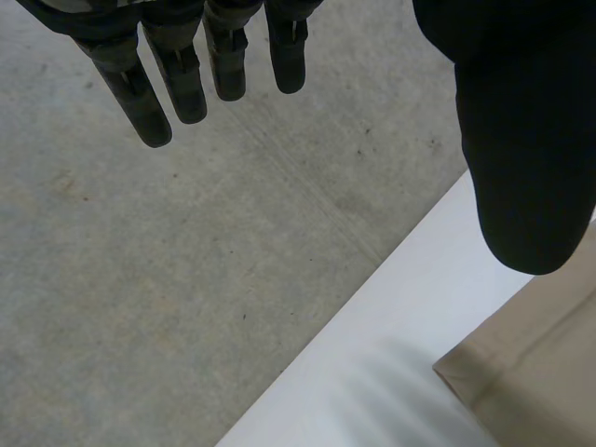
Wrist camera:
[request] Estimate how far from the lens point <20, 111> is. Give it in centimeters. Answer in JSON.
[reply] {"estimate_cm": 48.9}
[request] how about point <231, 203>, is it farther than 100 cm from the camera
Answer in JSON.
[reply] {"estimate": false}
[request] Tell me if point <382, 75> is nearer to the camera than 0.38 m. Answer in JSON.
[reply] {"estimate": false}
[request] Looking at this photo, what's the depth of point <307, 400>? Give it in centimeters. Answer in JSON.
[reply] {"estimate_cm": 42.8}
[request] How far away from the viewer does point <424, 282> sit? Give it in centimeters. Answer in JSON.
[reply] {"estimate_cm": 44.5}
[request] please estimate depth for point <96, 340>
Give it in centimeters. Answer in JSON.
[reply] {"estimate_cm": 49.6}
